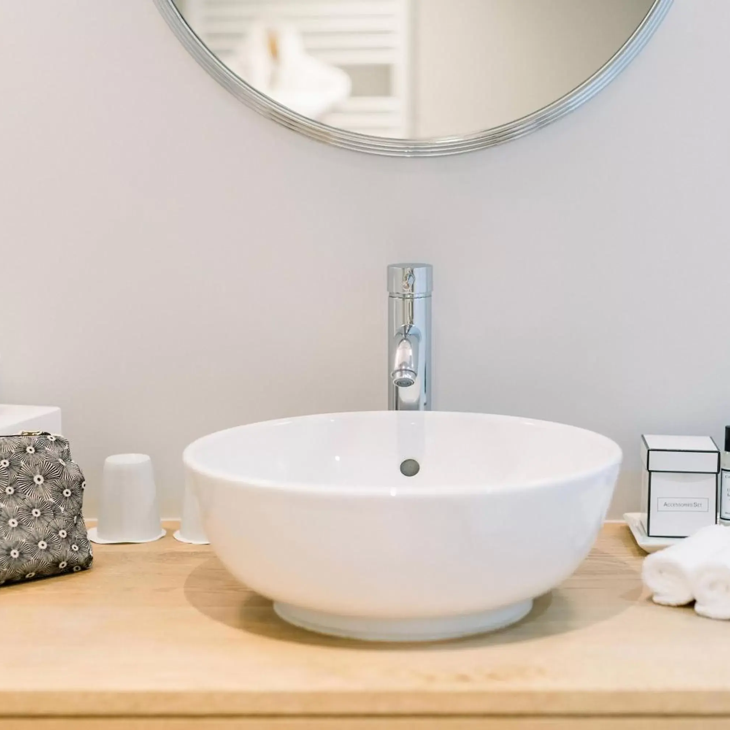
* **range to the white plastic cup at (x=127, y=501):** 1.5 m
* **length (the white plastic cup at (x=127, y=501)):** 0.1 m
